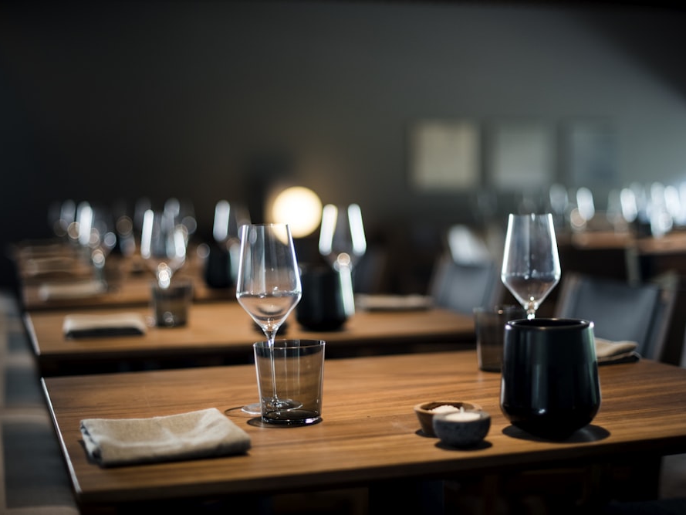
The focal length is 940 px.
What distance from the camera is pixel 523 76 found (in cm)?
1018

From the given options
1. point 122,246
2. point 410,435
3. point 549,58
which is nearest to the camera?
point 410,435

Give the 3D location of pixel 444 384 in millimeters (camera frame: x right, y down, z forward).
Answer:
(166, 206, 1531)

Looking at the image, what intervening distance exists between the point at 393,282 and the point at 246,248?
691cm

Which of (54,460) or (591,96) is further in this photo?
(591,96)

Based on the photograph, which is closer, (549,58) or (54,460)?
(54,460)

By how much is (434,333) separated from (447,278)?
1055 millimetres

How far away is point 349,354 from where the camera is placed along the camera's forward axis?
261cm

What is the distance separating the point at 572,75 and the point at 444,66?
5.16 feet

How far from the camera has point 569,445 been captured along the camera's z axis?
1.08 metres

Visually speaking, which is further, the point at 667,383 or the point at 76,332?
the point at 76,332

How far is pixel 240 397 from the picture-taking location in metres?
1.45

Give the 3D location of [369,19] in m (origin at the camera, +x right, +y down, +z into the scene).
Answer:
(0.27, -2.44, 9.62)

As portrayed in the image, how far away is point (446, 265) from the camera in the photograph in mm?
3364

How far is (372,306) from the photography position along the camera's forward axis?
2679 mm

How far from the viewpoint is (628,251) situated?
14.3 ft

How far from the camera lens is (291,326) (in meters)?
2.34

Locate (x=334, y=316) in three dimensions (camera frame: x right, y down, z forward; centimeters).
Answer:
(-2, 14, 222)

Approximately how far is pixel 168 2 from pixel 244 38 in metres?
0.78

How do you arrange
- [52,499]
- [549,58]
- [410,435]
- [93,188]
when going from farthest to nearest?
[549,58] > [93,188] > [52,499] > [410,435]

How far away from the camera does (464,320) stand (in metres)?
2.47

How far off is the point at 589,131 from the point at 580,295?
8.58 m

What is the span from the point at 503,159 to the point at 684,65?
2.67 metres
